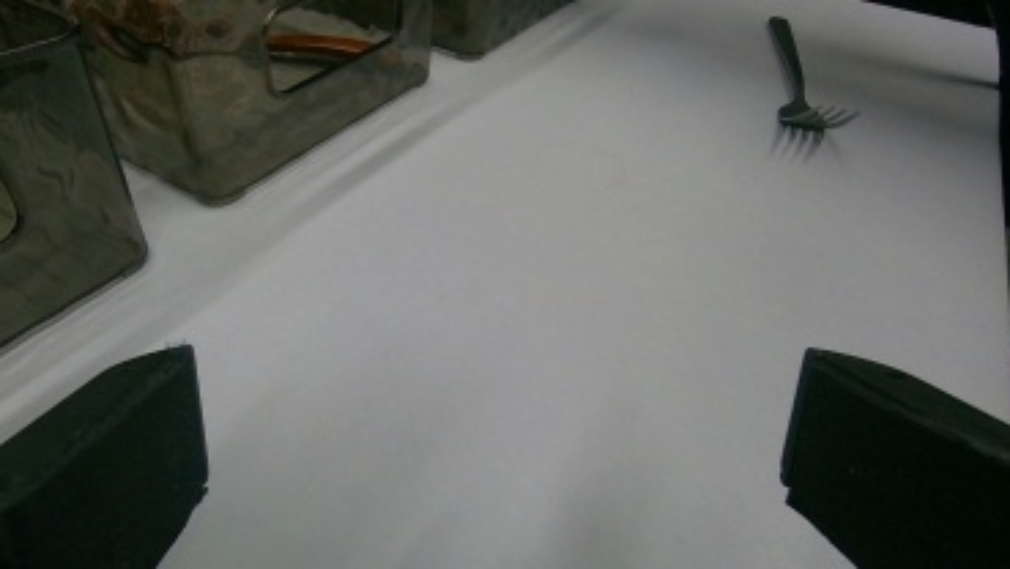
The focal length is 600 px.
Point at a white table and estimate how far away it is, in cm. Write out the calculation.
Position in the image: (518, 340)
Edge pixels: (45, 328), (1005, 328)
Size in the image = 1005 - 45 = 960 px
Actual size ≈ 33.3 cm
Distance from the camera = focal length × actual size / size in the image = 600 × 33.3 / 960 = 20.8 cm
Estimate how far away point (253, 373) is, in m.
0.18
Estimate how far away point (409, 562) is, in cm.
14.5
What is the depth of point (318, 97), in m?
0.25
